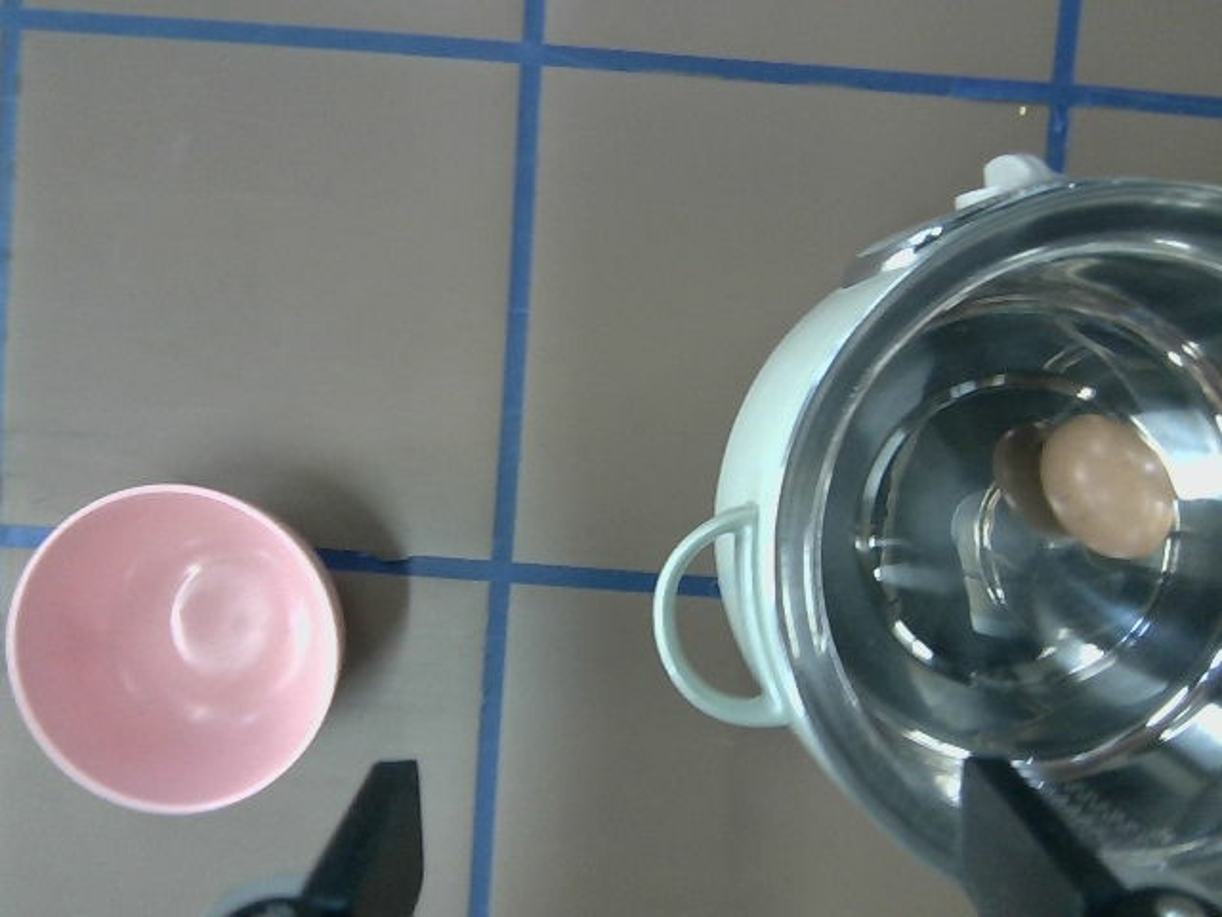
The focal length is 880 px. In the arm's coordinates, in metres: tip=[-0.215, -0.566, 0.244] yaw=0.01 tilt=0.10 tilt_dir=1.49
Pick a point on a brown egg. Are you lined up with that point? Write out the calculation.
Brown egg: pixel (1110, 491)
Spot straight below the gripper: (639, 584)
Offset right in the picture ≈ 0.177 m
Offset up in the picture ≈ 0.043 m
Picture right, in the arm's axes = (cos(yaw), sin(yaw)) = (cos(0.01), sin(0.01)) = (1.000, 0.010)
Picture up, in the arm's axes = (-sin(yaw), cos(yaw)) = (-0.010, 1.000)
Move = offset right × picture right + offset up × picture up = 0.177 × (1.000, 0.010) + 0.043 × (-0.010, 1.000) = (0.177, 0.045) m
Target = tip + move = (-0.215, -0.566) + (0.177, 0.045) = (-0.038, -0.521) m
Length of the move = √(0.177² + 0.045²) = 0.183 m
Lined up (within 0.02 m)? 0.183 ≥ 0.02, so no
